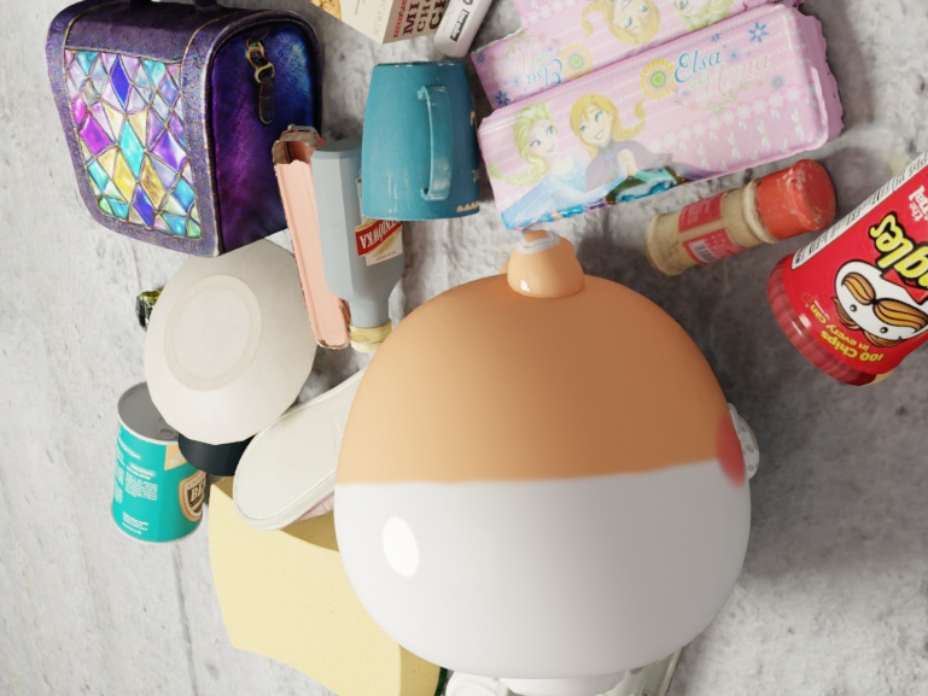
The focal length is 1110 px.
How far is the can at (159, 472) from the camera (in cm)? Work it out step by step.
Endpoints: (145, 382), (135, 539)
Real span: about 16.4 cm
Span in the image = sqrt((145 - 135)^2 + (539 - 382)^2) = 157 px
Distance from the camera = focal length * real span / span in the image = 1110 * 16.4 / 157 = 115.9 cm
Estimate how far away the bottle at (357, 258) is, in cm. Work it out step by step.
Endpoints: (348, 140), (374, 352)
Real span: about 16.5 cm
Span in the image = sqrt((374 - 348)^2 + (352 - 140)^2) = 214 px
Distance from the camera = focal length * real span / span in the image = 1110 * 16.5 / 214 = 85.6 cm
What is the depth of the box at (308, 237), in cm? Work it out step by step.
Endpoints: (294, 125), (328, 348)
Real span: about 18.0 cm
Span in the image = sqrt((328 - 294)^2 + (348 - 125)^2) = 226 px
Distance from the camera = focal length * real span / span in the image = 1110 * 18.0 / 226 = 88.4 cm
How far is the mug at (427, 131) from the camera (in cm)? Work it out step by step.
Endpoints: (419, 62), (419, 221)
Real span: about 11.0 cm
Span in the image = 221 - 62 = 159 px
Distance from the camera = focal length * real span / span in the image = 1110 * 11.0 / 159 = 76.8 cm
